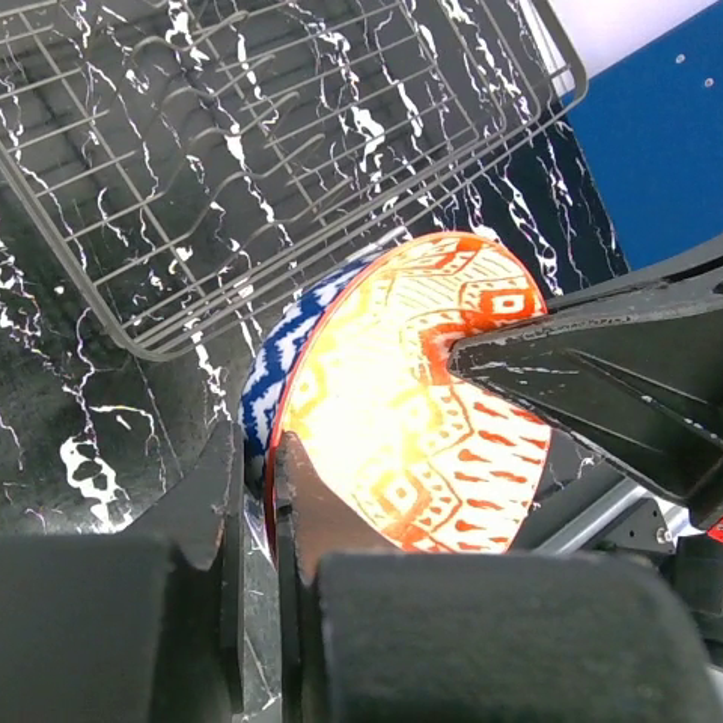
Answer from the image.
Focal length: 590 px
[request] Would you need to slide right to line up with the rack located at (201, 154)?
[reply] no
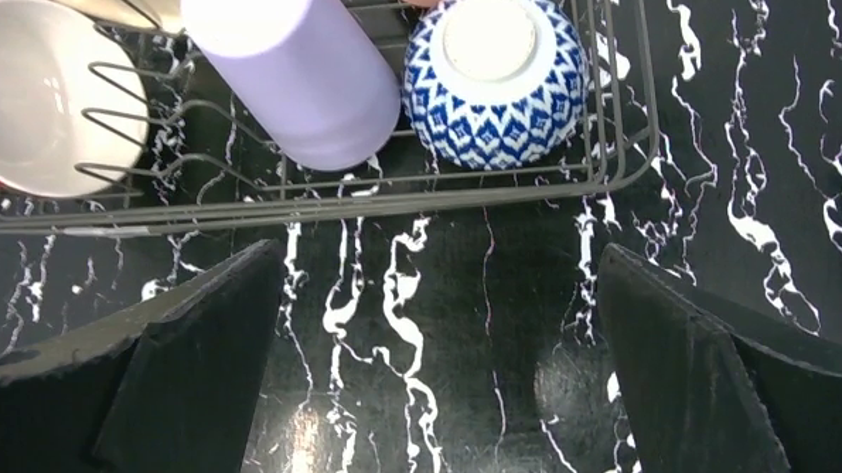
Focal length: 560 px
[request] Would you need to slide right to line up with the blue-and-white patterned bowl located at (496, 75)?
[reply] yes
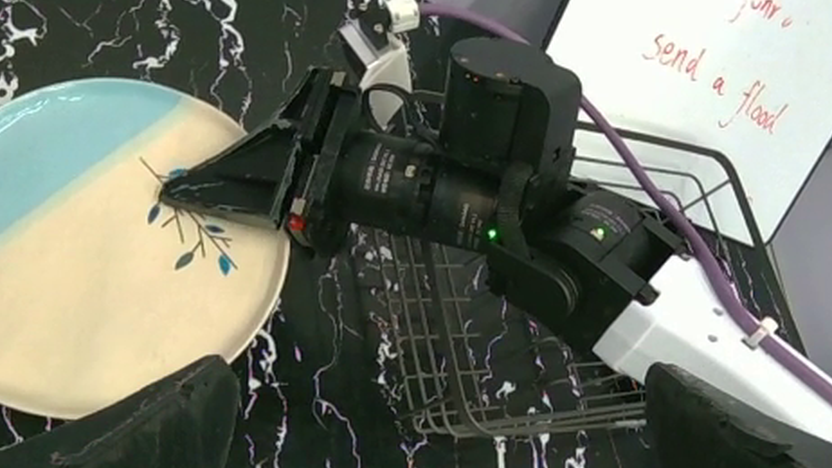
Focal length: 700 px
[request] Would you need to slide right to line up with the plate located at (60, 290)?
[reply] no
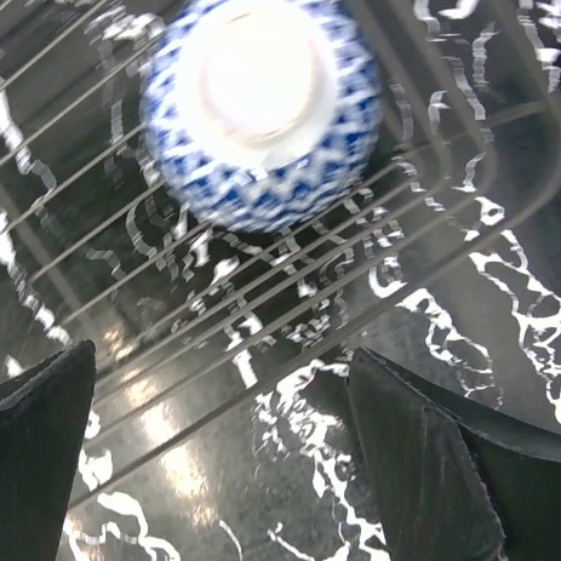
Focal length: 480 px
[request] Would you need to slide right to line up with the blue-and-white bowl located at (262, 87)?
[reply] yes
